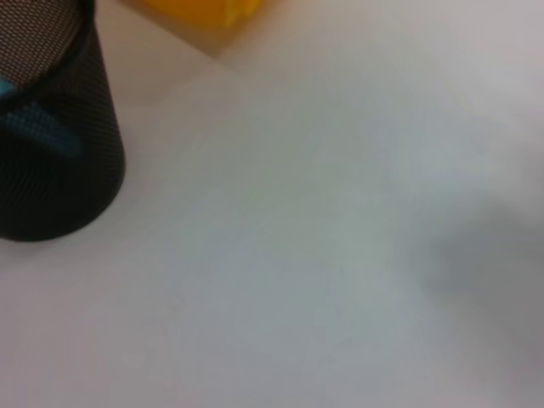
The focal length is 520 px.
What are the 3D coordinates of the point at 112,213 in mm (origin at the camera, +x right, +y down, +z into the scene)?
(-74, 4, 251)

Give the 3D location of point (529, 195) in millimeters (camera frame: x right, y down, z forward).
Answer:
(144, -6, 286)

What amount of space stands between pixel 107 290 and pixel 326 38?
7.67 inches

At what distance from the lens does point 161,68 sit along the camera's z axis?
292 mm

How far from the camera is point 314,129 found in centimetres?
28.7

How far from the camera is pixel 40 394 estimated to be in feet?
0.701

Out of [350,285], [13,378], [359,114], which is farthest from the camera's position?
[359,114]

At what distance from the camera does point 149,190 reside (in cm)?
25.9

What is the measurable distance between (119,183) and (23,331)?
0.256 ft

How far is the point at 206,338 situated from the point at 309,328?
47 millimetres

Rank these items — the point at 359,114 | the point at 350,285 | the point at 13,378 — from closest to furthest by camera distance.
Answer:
the point at 13,378 → the point at 350,285 → the point at 359,114

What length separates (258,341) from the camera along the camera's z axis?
23.4 centimetres

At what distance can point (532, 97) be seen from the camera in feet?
1.042

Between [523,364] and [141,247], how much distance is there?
187 millimetres

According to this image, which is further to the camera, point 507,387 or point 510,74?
point 510,74

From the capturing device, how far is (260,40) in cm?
30.9

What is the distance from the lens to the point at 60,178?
206 mm

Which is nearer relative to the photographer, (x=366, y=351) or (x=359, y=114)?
(x=366, y=351)

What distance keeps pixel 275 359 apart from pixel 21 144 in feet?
0.447

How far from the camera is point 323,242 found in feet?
0.849

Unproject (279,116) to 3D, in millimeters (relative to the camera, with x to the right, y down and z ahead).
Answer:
(7, -50, 288)

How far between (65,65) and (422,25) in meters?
0.245

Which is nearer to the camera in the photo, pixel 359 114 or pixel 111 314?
pixel 111 314
